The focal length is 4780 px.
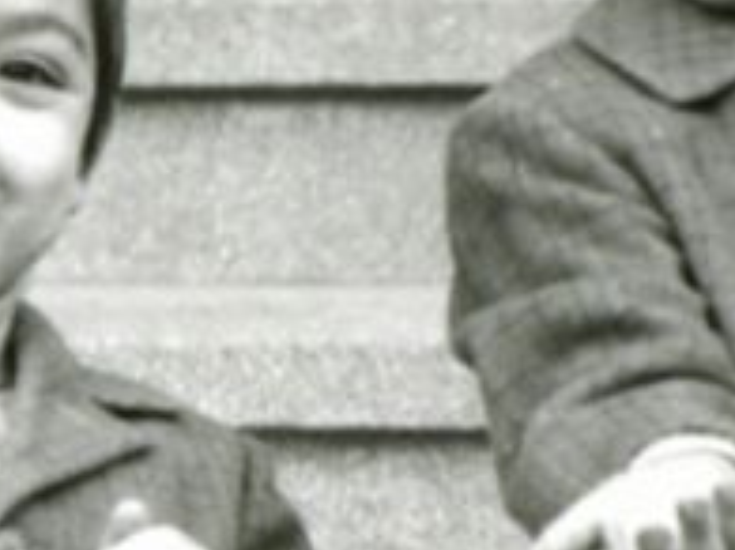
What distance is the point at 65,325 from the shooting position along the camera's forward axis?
367 cm

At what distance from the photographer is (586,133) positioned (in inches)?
104

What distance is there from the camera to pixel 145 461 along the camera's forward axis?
2.65 m

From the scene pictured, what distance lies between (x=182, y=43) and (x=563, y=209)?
52.3 inches

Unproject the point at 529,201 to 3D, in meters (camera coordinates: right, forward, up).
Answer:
(0.09, 2.62, 0.04)

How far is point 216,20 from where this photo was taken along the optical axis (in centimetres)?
390

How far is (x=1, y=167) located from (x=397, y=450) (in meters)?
1.05

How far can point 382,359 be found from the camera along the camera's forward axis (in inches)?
140

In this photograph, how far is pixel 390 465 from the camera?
361cm

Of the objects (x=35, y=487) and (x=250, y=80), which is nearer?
(x=35, y=487)

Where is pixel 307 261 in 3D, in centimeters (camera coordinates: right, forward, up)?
(-5, 394, 1)

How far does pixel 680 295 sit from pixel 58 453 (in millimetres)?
348

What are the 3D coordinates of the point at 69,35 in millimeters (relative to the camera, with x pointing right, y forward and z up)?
(-165, 2645, 133)

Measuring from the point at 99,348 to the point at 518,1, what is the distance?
20.6 inches

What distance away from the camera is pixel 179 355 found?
3.58 m

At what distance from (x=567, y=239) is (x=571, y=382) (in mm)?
109

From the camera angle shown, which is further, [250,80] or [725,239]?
[250,80]

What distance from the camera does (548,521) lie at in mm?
2452

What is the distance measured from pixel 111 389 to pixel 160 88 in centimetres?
125

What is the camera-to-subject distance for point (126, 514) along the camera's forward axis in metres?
2.41
